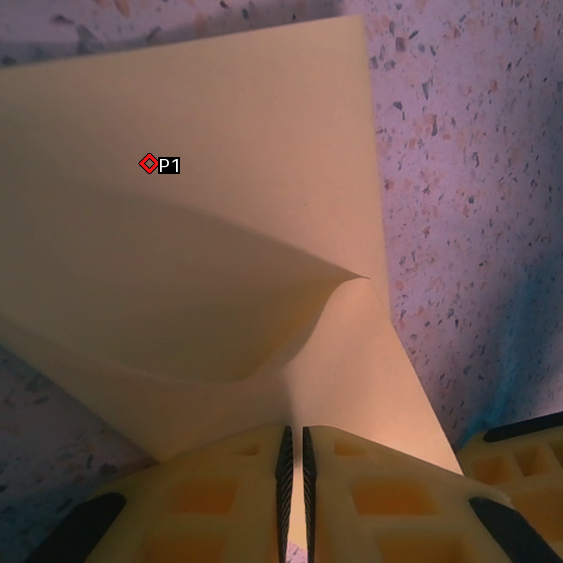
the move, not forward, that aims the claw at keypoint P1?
left 0.8 in and up 2.3 in

